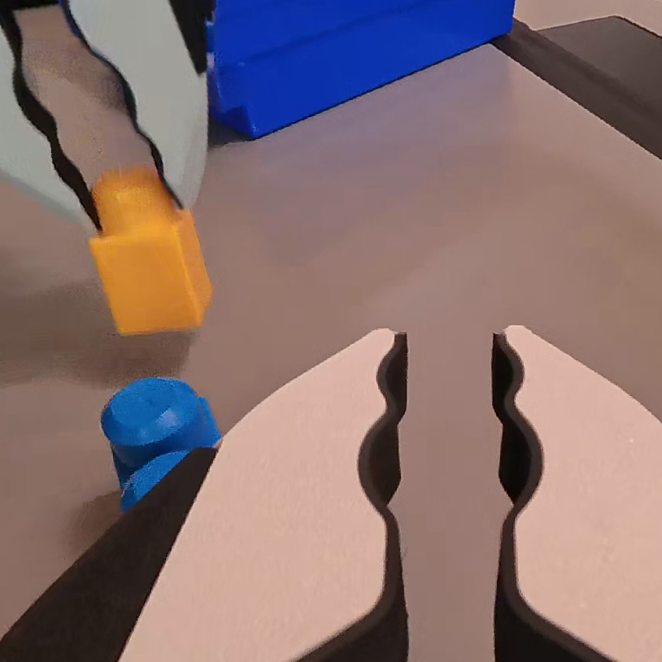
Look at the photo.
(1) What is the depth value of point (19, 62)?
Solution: around 22.1cm
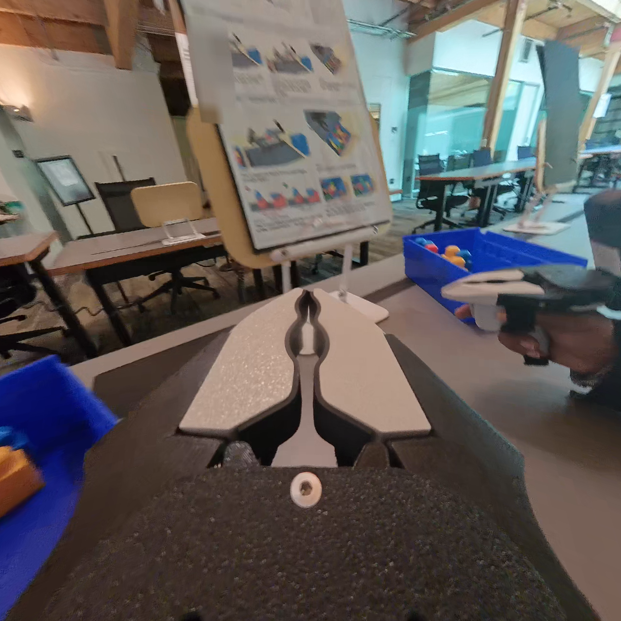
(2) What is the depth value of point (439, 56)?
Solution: around 487.1cm
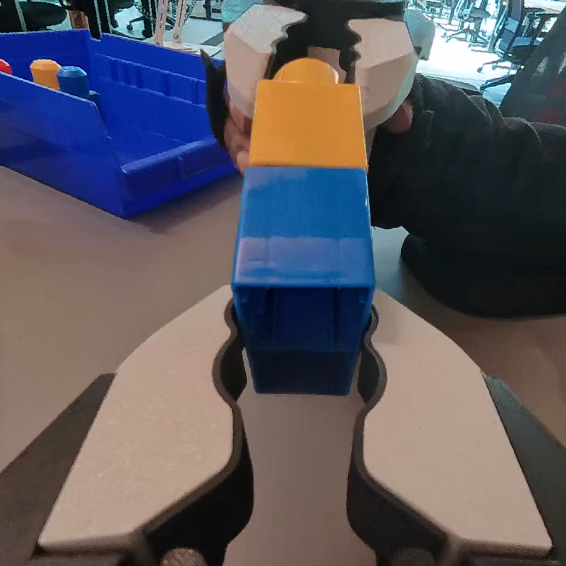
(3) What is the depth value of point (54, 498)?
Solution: around 6.5cm
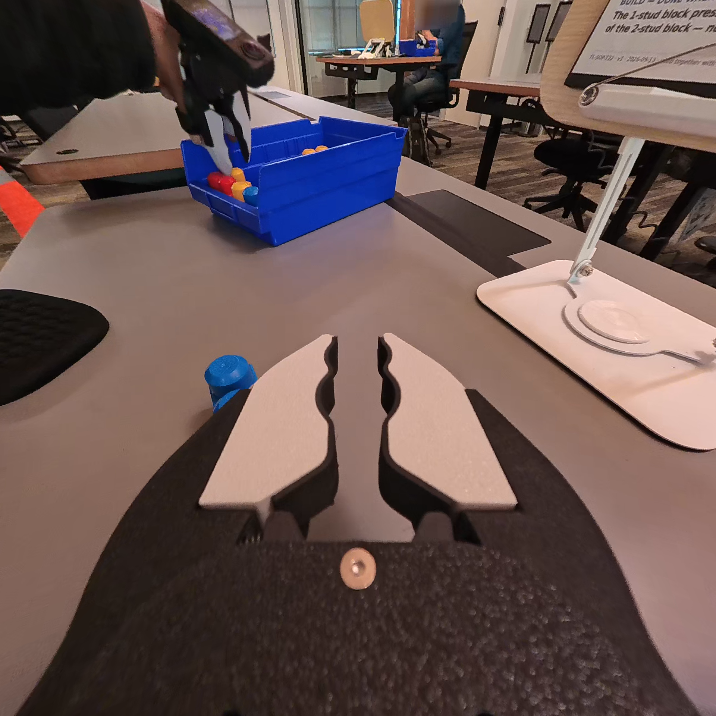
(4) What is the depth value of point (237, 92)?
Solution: around 41.8cm
